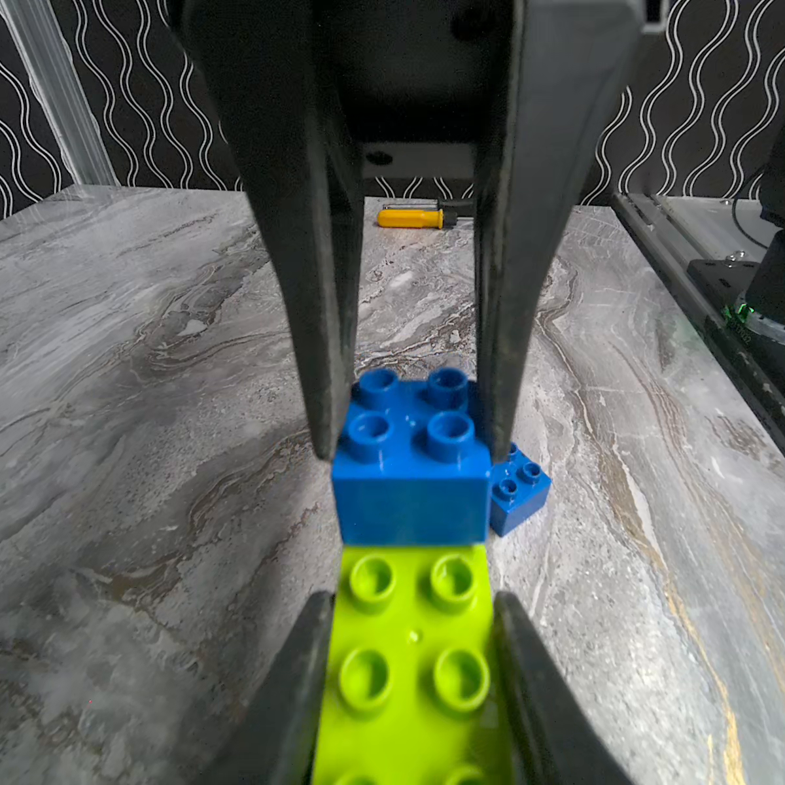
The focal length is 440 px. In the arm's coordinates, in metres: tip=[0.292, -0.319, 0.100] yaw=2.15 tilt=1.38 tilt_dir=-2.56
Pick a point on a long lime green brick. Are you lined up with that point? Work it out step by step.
Long lime green brick: pixel (411, 653)
Spot straight below the gripper: (418, 619)
Gap right in the image ≈ 0.000 m
Gap up in the image ≈ -0.012 m
Image right, in the arm's axes = (cos(yaw), sin(yaw)) = (cos(2.15), sin(2.15)) = (-0.547, 0.837)
Image up, in the arm's axes = (-sin(yaw), cos(yaw)) = (-0.837, -0.547)
Move = gap right · image right + gap up · image up = 0.000 · (-0.547, 0.837) + (-0.012) · (-0.837, -0.547) = (0.010, 0.007) m
New position = tip + move = (0.292, -0.319) + (0.010, 0.007) = (0.302, -0.312) m
Distance to move = √(0.010² + 0.007²) = 0.012 m
Lined up (within 0.02 m)? 0.012 < 0.02, so yes
